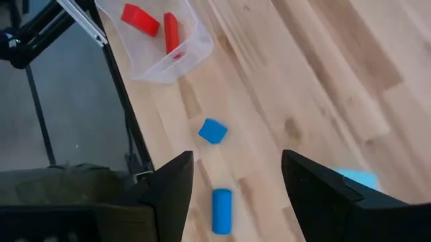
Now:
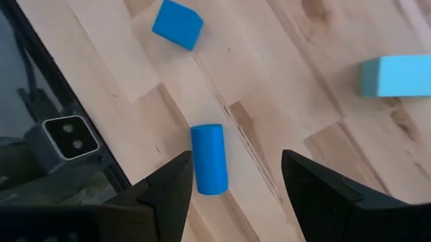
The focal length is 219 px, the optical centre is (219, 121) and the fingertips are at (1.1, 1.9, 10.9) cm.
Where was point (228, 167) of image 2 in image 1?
[233, 218]
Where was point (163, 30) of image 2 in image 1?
[204, 134]
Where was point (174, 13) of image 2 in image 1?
[211, 126]
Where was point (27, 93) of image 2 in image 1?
[128, 156]
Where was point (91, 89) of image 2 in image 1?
[160, 155]
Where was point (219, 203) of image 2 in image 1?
[224, 240]
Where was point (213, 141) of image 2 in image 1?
[225, 199]
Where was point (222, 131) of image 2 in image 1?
[231, 194]
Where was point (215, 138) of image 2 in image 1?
[226, 197]
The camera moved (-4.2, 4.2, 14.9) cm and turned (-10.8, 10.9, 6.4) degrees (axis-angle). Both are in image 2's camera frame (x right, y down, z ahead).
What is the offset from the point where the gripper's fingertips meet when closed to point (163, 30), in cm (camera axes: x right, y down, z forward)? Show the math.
Match in image 1: (204, 134)
Lens distortion: small
Without the rotation = (204, 134) rotated by (10.8, -10.9, -6.4) degrees = (160, 96)
Shift in y = 96 − 30 = 66 px
Pixels from centre = 96 − 121 = -25 px
Depth = (focal length × move down − pixels from centre × move ahead) ÷ shift = (219 × 4.2 − (-25) × 14.9) ÷ 66 = (919.8 − (-372.5)) ÷ 66 = 1292.3 ÷ 66 = 19.6 cm
Right of the camera ≈ -5.1 cm
Down from the camera ≈ -8.2 cm
Offset = (right, down, depth) − fingertips = (-5.1, -8.2, 19.6) − (1.1, 1.9, 10.9) = (-6.2, -10.1, 8.7) cm
Between the fingers? no
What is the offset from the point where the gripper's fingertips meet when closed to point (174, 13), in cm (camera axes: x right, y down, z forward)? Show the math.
Match in image 1: (211, 126)
Lens distortion: small
Without the rotation = (211, 126) rotated by (10.8, -10.9, -6.4) degrees = (166, 87)
Shift in y = 87 − 13 = 74 px
Pixels from centre = 87 − 121 = -34 px
Depth = (focal length × move down − pixels from centre × move ahead) ÷ shift = (219 × 4.2 − (-34) × 14.9) ÷ 74 = (919.8 − (-506.6)) ÷ 74 = 1426.4 ÷ 74 = 19.3 cm
Right of the camera ≈ -4.1 cm
Down from the camera ≈ -9.6 cm
Offset = (right, down, depth) − fingertips = (-4.1, -9.6, 19.3) − (1.1, 1.9, 10.9) = (-5.2, -11.5, 8.4) cm
Between the fingers? no
